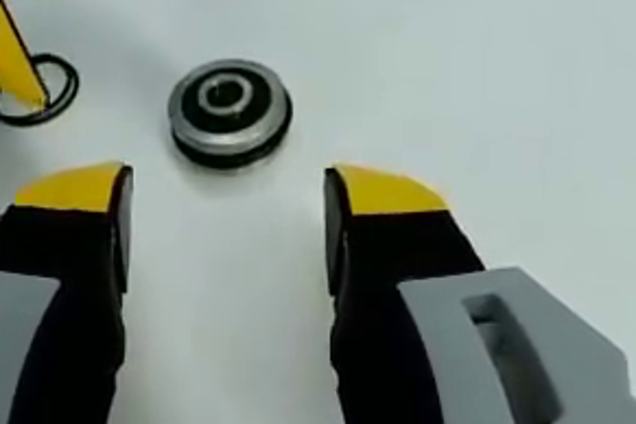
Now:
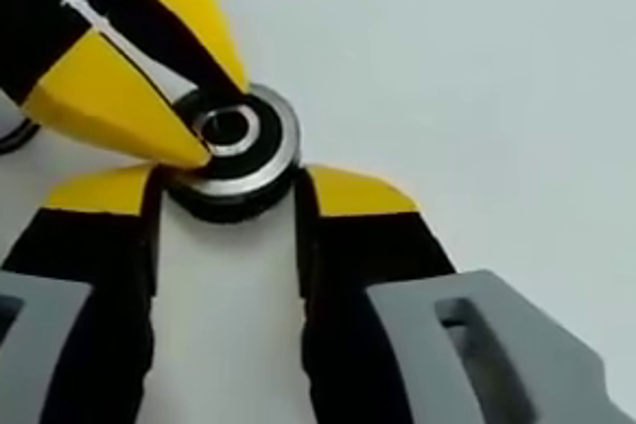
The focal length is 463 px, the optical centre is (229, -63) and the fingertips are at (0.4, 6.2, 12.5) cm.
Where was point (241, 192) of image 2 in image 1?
[235, 143]
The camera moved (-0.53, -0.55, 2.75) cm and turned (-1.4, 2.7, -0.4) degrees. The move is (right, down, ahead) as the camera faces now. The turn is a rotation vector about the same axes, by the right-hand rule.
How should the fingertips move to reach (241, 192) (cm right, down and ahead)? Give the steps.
Match in image 1: (235, 143)
Lens distortion: too large to triangulate
Depth by eye ~ 10.4 cm
Right of the camera ~ 0.3 cm
Down from the camera ~ 6.4 cm
From the fingertips = (right, down, depth) - fingertips = (0.3, 6.4, 10.4) - (0.4, 6.2, 12.5) = (-0.1, 0.2, -2.1) cm
Is that point where the fingertips would close? yes
